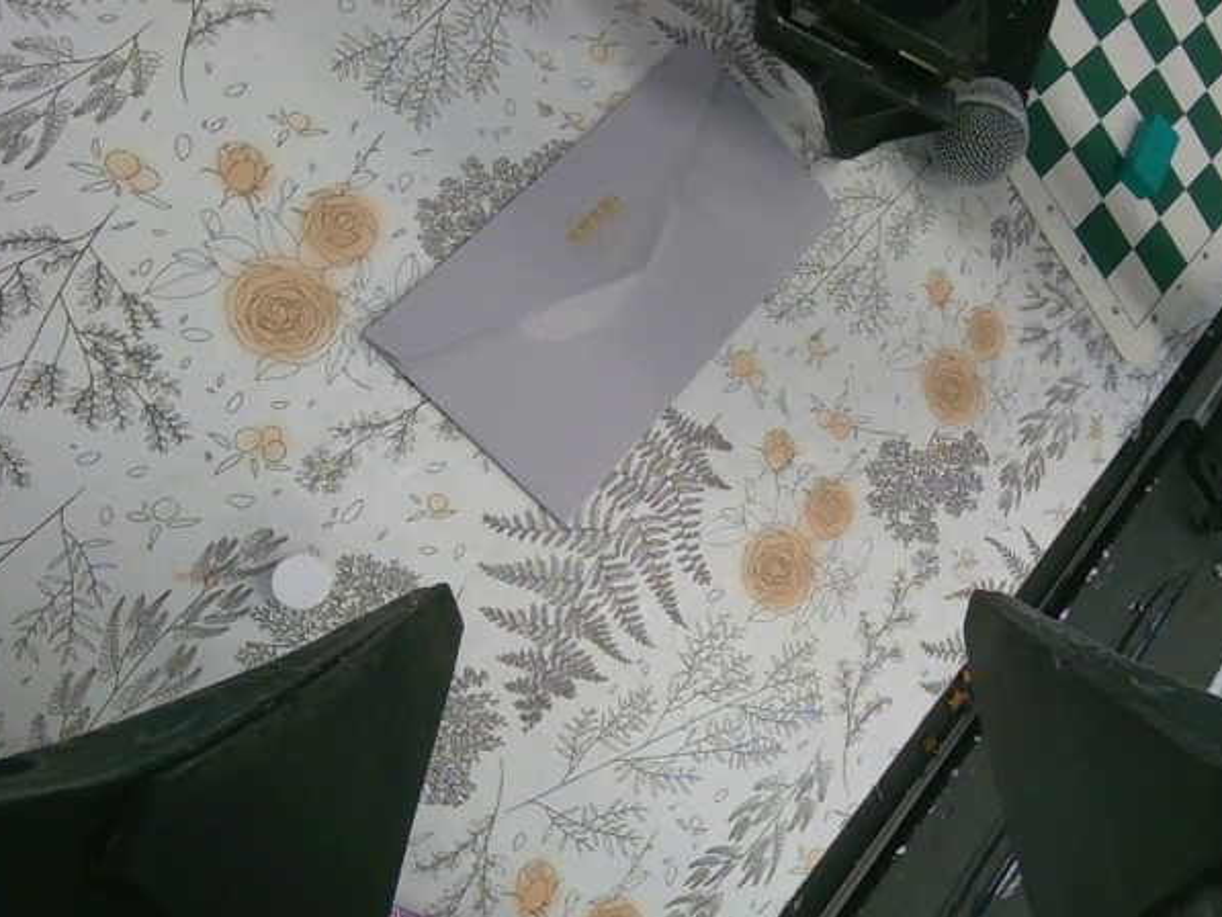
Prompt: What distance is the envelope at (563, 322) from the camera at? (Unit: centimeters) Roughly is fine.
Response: Maybe 38cm.

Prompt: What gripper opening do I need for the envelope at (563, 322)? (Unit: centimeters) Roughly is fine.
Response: I'd say 11cm.

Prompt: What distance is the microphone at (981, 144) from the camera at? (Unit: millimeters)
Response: About 450mm from the camera.

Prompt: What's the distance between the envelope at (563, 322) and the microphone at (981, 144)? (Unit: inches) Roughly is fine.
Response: Somewhere around 9in.

